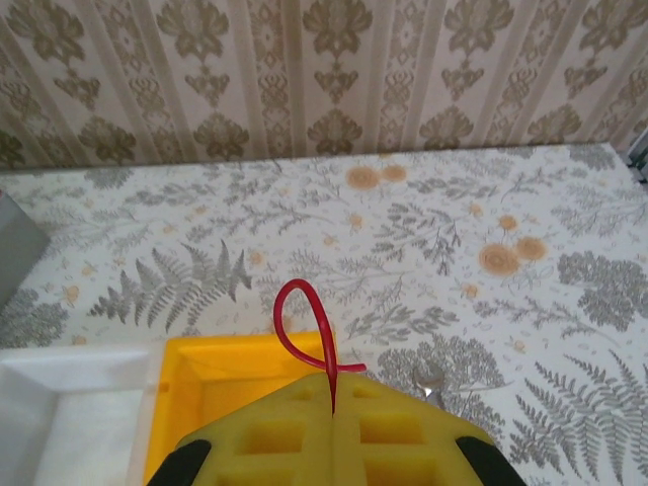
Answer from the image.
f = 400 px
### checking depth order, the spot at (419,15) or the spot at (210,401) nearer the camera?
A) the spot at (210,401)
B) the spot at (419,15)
A)

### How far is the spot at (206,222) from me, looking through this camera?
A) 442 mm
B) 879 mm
A)

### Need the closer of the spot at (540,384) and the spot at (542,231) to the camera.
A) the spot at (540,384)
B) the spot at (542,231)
A)

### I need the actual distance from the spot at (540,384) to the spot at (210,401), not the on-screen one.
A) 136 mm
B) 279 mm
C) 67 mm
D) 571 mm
B)

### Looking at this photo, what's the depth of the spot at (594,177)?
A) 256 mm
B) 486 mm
B)

